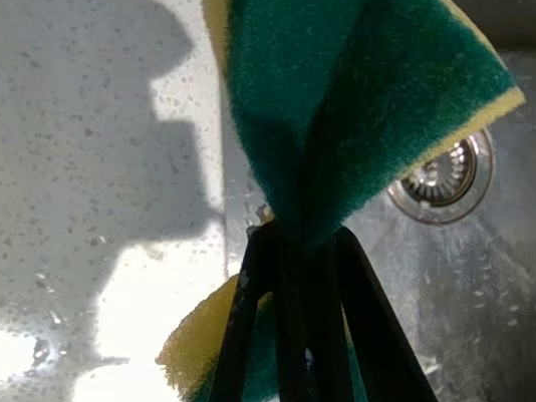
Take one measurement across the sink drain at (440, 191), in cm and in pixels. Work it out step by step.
Physical size ≈ 9.8 cm
Endpoints: (407, 213), (492, 158)
Size in pixels = √((492 − 407)² + (213 − 158)²) = 101 px
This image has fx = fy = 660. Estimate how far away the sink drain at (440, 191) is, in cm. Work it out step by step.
Depth = focal length × physical size ÷ size in pixels = 660 × 9.8 ÷ 101 = 64.0 cm
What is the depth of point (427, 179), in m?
0.600
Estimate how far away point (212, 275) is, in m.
0.354
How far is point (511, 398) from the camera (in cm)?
62.6
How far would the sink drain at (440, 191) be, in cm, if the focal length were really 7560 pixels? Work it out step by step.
Depth = focal length × physical size ÷ size in pixels = 7560 × 9.8 ÷ 101 = 733.5 cm
